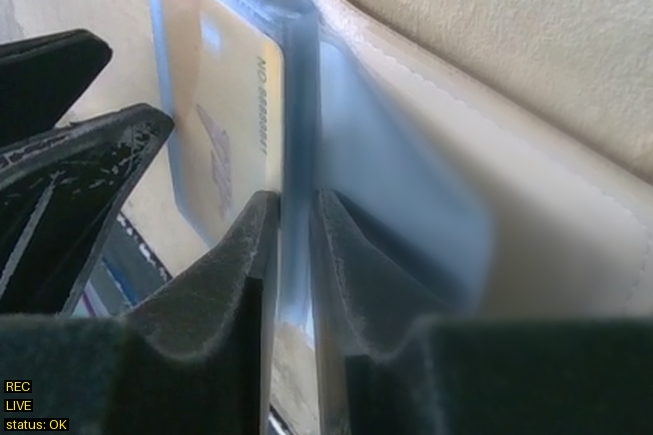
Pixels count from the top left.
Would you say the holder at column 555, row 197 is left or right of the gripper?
right

